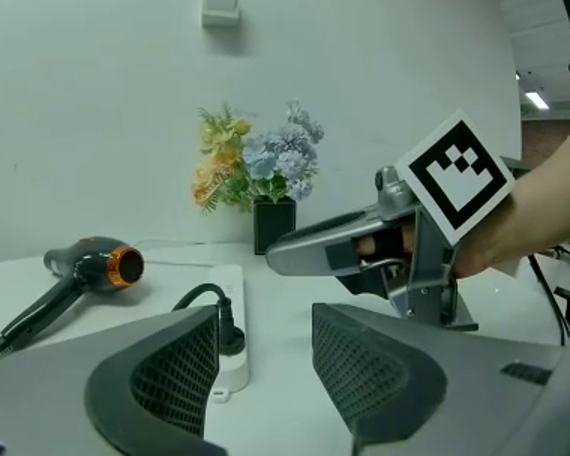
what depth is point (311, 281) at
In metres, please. Approximately 0.408m.
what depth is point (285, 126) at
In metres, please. Approximately 0.345m.
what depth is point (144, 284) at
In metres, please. Approximately 0.367m.
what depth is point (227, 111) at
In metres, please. Approximately 0.407m.
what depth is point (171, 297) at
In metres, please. Approximately 0.339m.
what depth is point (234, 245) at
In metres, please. Approximately 0.559m.
